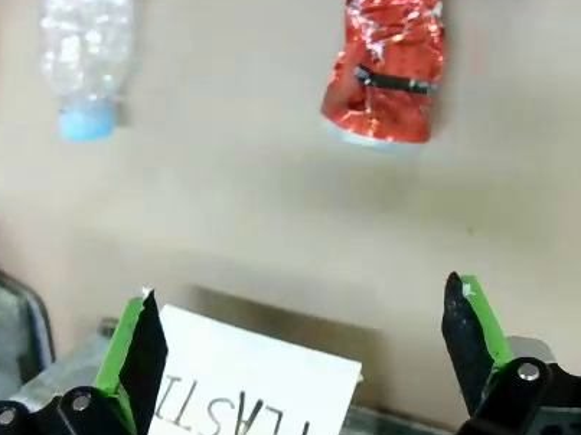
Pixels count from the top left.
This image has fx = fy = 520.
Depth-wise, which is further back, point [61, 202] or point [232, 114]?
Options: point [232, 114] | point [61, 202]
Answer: point [61, 202]
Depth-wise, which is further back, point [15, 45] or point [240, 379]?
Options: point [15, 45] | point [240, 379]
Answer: point [15, 45]
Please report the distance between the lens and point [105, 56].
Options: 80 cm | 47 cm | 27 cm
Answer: 27 cm
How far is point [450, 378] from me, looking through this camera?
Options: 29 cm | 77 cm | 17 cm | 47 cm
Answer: 29 cm
